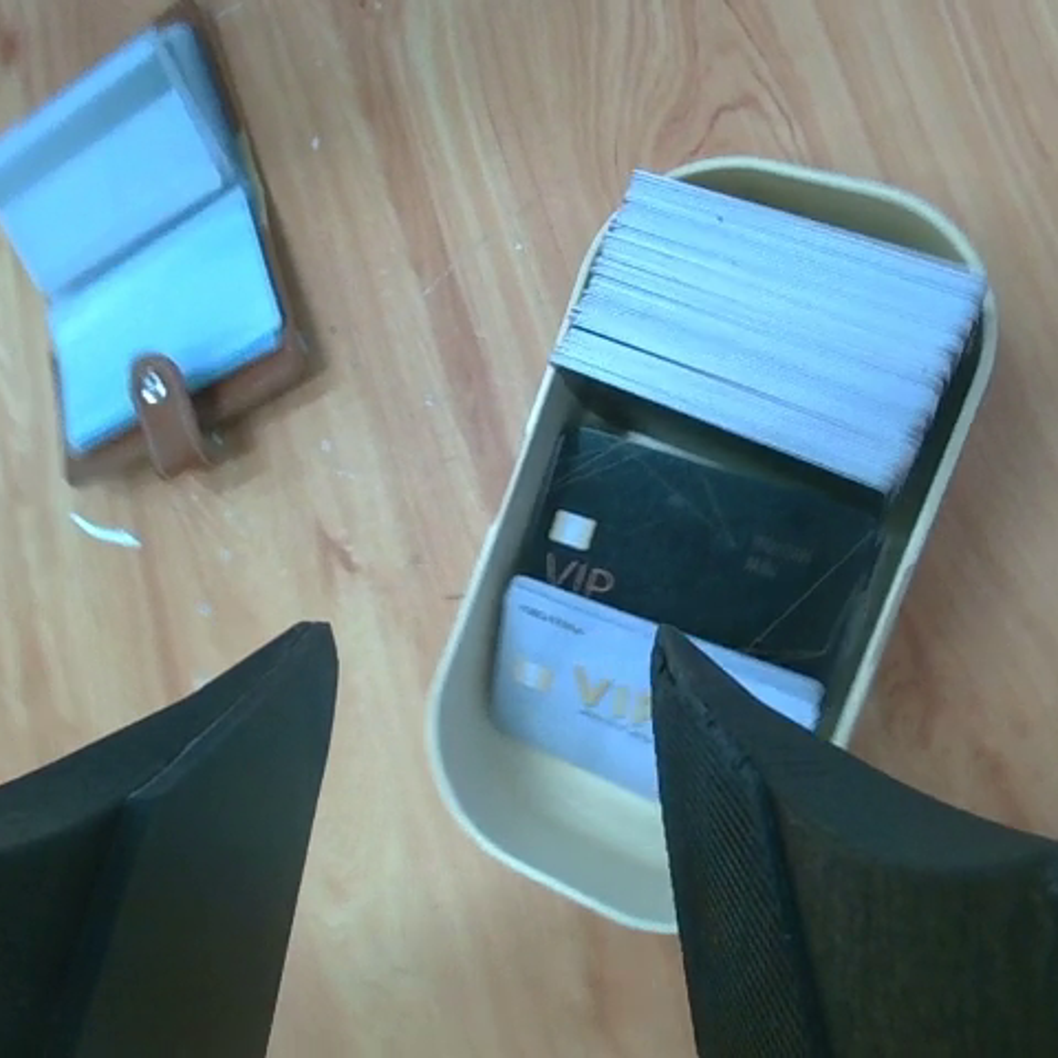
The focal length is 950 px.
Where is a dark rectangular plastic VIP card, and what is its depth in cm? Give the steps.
Pixel: (713, 549)
Endpoints: (545, 491), (858, 598)
Size in the image = √((858 − 545)² + (598 − 491)²) = 331 px
Actual size ≈ 8.7 cm
Distance = focal length × actual size / size in the image = 950 × 8.7 / 331 = 25.0 cm
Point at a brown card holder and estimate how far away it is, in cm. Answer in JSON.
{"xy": [175, 439], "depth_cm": 31.1}
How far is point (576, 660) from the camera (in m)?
0.259
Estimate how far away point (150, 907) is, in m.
0.078
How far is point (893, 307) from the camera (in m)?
0.206
